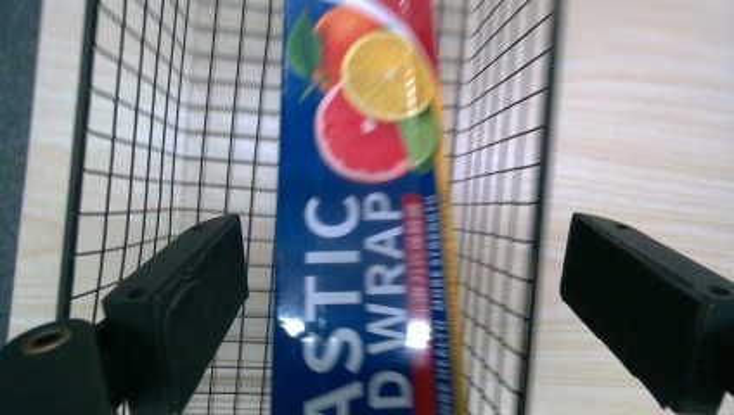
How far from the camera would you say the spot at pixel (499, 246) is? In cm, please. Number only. 20.6
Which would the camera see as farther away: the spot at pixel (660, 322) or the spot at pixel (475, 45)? spot at pixel (475, 45)
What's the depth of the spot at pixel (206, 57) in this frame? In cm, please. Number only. 18.5
